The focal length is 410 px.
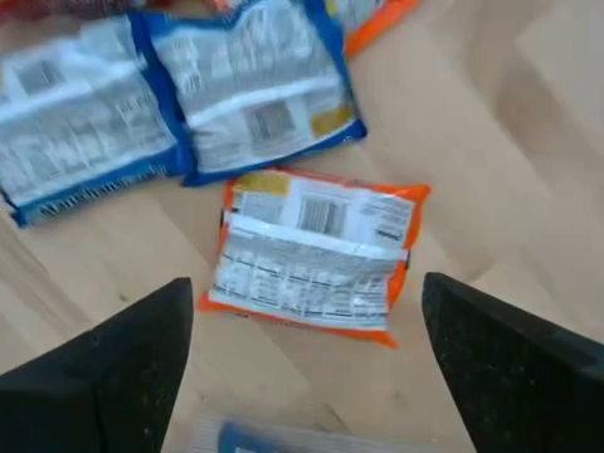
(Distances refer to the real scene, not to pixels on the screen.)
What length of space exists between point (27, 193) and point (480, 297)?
0.913ft

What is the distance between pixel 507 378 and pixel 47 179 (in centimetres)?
27.9

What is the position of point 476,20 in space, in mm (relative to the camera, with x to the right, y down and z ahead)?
(127, -151, 308)

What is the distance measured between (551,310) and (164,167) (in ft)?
1.010

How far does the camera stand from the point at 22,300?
0.957ft

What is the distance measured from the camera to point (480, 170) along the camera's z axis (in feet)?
1.031

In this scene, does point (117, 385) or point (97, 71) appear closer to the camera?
point (117, 385)

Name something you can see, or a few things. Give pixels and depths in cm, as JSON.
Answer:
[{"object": "lone orange-and-silver packet", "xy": [312, 256], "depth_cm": 28.3}]

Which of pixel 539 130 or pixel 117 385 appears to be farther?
pixel 539 130

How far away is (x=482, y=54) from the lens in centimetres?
31.0

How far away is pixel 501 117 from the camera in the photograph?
12.34 inches

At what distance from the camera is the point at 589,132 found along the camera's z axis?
320 millimetres

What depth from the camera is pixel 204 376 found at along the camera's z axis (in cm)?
30.5

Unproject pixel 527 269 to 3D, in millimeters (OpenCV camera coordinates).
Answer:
(171, 33, 322)

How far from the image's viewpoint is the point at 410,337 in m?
0.317

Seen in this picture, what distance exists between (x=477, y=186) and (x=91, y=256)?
0.964ft

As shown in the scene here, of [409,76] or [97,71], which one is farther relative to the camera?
[409,76]

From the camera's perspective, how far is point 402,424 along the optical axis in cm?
32.0
